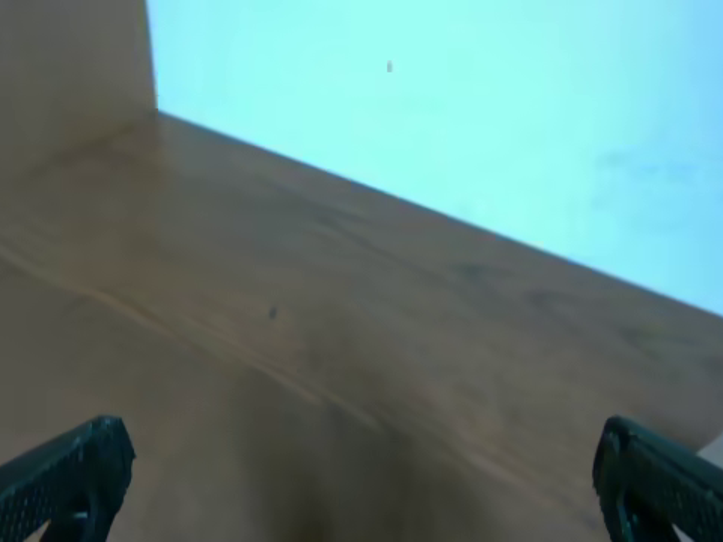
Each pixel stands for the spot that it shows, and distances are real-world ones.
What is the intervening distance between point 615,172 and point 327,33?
0.372m

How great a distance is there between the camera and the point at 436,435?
1.368 feet

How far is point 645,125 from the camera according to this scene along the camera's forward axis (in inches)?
20.32

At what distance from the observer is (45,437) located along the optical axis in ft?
1.179

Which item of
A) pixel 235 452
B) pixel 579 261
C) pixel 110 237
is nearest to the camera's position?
pixel 235 452

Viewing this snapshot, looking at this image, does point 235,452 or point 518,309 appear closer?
point 235,452

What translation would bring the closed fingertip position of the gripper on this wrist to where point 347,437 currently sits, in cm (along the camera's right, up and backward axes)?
(-0.9, -10.3, -30.6)

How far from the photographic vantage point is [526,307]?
55.7cm

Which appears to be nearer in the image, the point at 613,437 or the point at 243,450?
the point at 613,437

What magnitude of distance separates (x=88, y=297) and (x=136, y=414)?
0.474 ft

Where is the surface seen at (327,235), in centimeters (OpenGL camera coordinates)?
(-4.1, 4.3, -59.1)

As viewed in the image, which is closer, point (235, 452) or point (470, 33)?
point (235, 452)

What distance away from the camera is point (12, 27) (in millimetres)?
511

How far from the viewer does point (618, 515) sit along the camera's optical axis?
0.276ft

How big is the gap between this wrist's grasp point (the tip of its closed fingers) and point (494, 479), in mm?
349

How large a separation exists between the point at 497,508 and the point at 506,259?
0.318m

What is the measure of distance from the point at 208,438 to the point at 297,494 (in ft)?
0.270

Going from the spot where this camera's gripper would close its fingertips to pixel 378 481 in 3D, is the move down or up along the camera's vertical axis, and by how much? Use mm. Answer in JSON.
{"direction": "down", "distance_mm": 130}

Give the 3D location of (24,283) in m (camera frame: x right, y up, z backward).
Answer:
(-0.322, -0.012, -0.460)

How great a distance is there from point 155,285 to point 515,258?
425 mm

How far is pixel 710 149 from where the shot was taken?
0.508 metres

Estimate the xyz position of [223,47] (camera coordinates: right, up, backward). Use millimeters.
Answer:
(-183, 297, -644)

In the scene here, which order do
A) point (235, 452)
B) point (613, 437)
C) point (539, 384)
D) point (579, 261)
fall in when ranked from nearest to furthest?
point (613, 437), point (235, 452), point (539, 384), point (579, 261)

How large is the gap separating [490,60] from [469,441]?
397 millimetres

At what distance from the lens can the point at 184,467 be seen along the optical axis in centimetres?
36.1

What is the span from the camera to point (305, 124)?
668 millimetres

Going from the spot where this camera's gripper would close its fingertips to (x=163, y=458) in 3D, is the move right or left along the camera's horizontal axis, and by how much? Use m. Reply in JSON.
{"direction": "left", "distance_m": 0.146}
